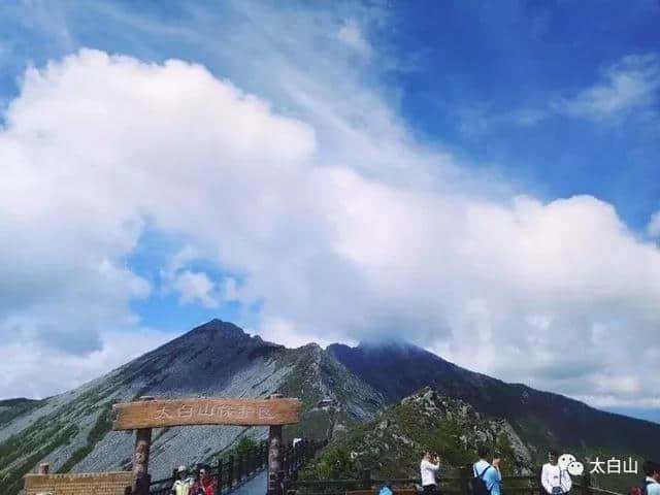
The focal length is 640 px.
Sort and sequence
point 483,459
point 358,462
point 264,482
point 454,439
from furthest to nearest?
point 454,439 → point 358,462 → point 264,482 → point 483,459

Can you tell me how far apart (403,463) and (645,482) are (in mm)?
30858

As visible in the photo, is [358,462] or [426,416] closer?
[358,462]

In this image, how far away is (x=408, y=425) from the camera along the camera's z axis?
46.5 metres

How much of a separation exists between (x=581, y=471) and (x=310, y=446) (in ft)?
112

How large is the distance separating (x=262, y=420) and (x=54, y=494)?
7.47m

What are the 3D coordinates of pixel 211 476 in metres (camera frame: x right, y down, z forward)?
(-4.24, 8.24, 23.14)

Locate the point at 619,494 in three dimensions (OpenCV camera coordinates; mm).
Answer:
(7007, 5982, 15617)

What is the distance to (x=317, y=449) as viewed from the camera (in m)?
52.3

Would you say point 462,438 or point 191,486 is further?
point 462,438

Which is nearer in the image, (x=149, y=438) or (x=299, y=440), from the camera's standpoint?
(x=149, y=438)

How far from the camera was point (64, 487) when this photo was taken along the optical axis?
72.4 feet

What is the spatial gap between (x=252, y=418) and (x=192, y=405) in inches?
83.1

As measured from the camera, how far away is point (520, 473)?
4247 centimetres

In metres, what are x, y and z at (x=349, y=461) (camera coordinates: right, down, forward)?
(1.07, 11.97, 36.06)

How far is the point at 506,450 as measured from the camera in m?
48.9

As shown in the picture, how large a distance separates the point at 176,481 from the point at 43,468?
6728 millimetres

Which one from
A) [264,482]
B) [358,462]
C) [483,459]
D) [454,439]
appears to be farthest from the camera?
[454,439]

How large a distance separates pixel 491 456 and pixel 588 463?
22.6m

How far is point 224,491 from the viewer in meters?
26.4

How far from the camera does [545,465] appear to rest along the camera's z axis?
1578 centimetres

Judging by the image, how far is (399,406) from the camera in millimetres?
50656

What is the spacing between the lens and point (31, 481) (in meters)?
22.2
